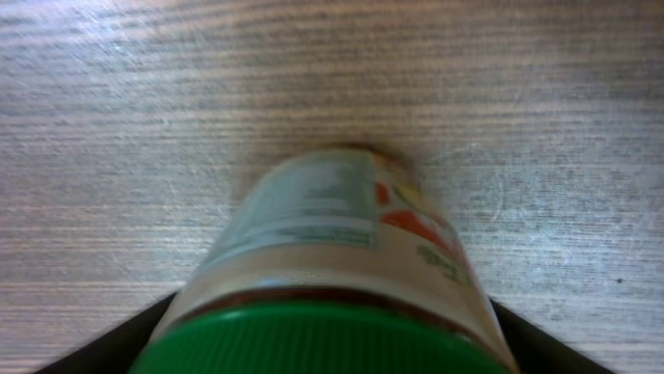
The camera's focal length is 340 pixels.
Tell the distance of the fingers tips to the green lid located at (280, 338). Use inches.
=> From the end effector fingertips to the green lid located at (280, 338) it is 1.9 in.
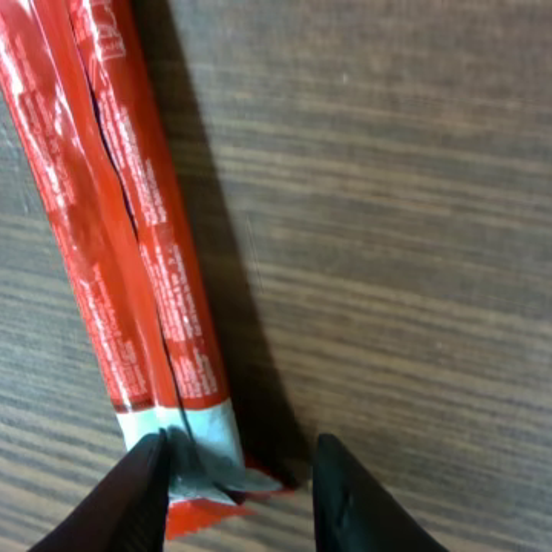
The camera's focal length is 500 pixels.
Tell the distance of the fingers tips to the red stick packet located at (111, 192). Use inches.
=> From the end effector fingertips to the red stick packet located at (111, 192) it is 2.2 in.
